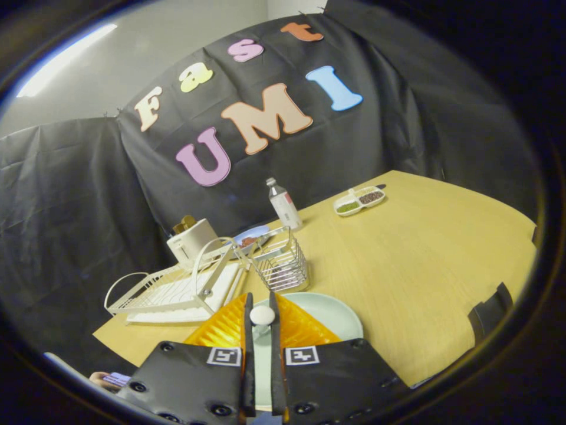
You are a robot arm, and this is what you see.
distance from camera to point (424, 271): 200 mm
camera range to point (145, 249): 849 mm
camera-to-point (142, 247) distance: 840 mm
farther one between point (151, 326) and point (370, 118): Point (370, 118)
